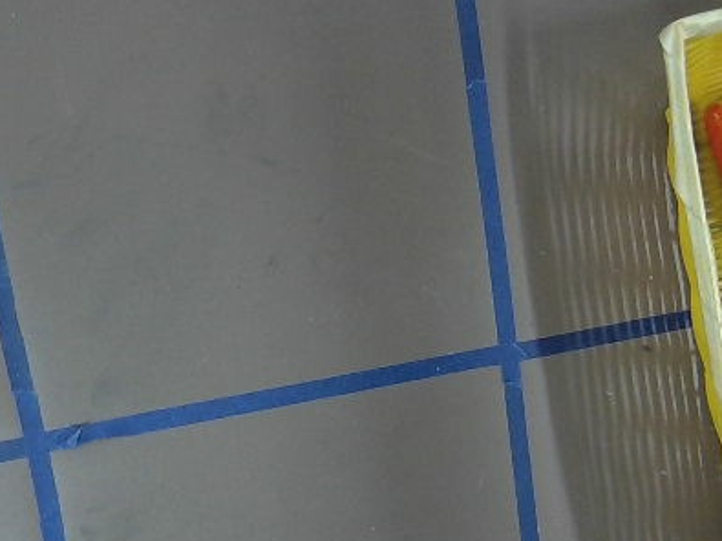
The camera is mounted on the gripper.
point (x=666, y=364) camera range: 47 centimetres
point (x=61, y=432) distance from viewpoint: 39 centimetres
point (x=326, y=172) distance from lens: 41 centimetres
